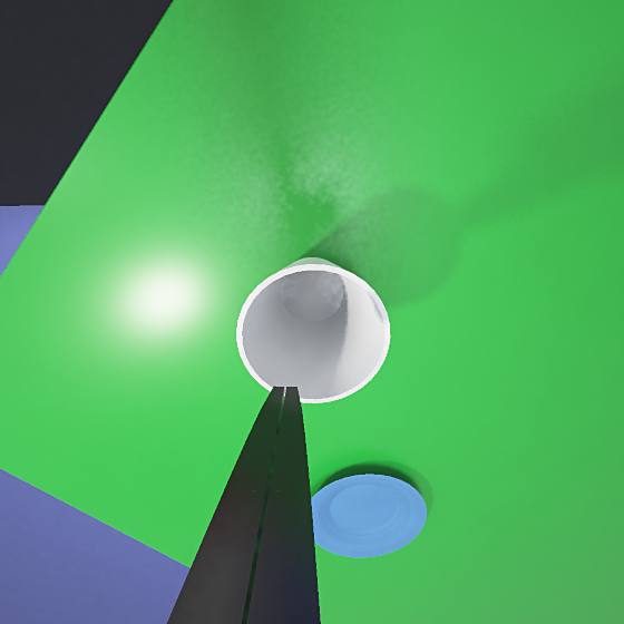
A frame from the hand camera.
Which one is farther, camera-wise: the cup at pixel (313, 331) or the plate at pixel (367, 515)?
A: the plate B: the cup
A

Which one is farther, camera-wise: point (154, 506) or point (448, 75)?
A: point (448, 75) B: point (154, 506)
B

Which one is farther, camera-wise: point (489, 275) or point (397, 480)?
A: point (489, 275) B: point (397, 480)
B

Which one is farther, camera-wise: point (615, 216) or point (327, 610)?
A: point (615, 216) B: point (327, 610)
B

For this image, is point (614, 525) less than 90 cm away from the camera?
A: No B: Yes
B

